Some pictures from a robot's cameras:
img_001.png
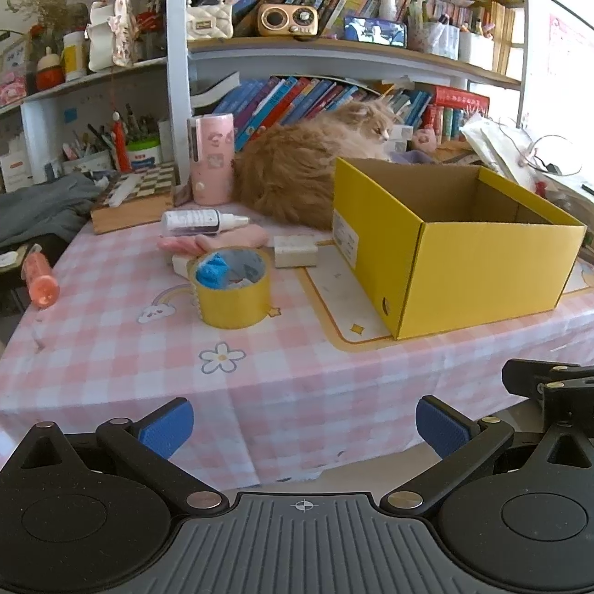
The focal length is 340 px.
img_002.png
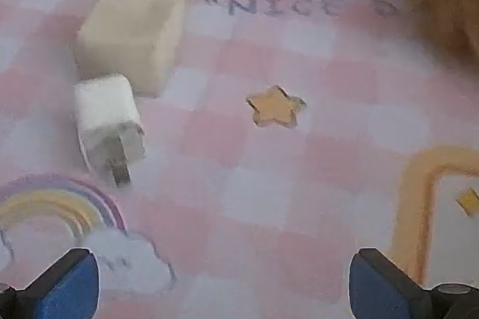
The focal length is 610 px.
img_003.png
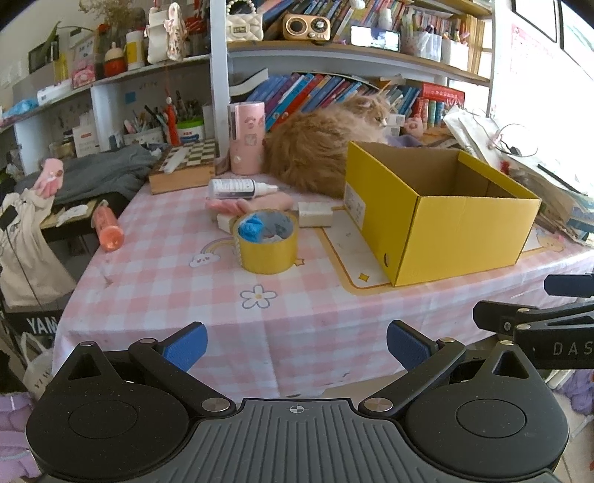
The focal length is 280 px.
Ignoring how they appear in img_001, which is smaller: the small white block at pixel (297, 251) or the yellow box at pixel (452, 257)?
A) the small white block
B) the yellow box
A)
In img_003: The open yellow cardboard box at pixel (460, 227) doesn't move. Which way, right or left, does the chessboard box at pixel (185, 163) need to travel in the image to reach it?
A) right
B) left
A)
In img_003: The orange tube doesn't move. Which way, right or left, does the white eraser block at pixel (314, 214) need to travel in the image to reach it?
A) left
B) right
A)
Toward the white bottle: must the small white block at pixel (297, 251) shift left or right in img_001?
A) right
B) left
B)
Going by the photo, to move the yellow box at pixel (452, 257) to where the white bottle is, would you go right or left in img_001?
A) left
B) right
A)
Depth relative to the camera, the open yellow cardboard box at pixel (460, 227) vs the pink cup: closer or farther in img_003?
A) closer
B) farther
A)
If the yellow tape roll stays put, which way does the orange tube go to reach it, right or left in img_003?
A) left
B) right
B)
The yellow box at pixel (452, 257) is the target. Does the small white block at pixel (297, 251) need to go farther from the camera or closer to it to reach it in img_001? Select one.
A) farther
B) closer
B)
